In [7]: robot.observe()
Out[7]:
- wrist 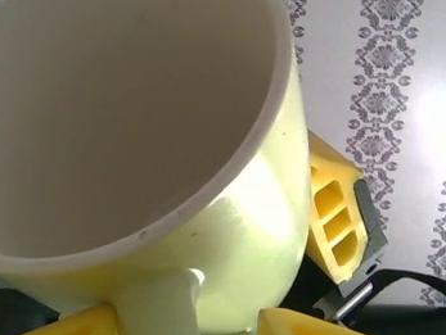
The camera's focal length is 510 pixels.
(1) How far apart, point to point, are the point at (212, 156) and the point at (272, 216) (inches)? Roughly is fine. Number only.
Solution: 2
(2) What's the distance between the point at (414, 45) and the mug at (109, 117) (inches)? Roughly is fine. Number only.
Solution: 22
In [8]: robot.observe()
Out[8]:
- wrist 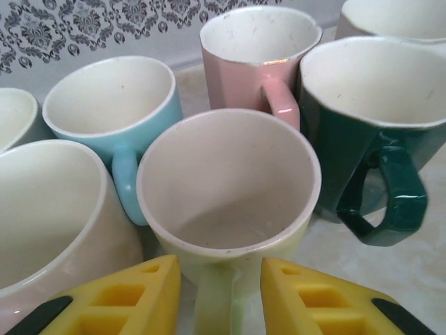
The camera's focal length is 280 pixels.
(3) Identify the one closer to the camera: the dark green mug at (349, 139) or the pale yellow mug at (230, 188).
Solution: dark green mug
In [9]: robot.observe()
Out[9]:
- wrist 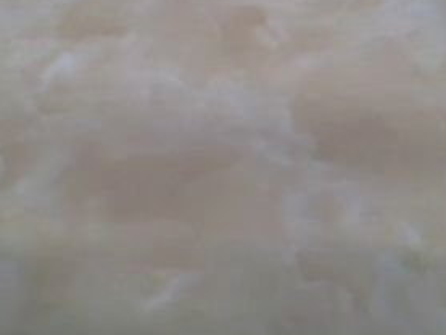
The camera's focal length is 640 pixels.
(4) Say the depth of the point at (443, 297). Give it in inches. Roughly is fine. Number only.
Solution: 7
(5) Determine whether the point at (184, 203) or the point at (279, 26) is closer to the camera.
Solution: point at (184, 203)
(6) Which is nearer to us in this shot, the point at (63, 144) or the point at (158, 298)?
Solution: point at (158, 298)
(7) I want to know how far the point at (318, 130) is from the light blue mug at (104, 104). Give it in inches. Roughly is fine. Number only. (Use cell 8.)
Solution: 6
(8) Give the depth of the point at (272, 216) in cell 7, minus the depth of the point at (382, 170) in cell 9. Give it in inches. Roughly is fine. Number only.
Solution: -4
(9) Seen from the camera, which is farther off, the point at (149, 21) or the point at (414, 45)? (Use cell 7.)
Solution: point at (414, 45)
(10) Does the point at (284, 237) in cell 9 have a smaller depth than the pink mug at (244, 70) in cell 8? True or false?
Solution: false
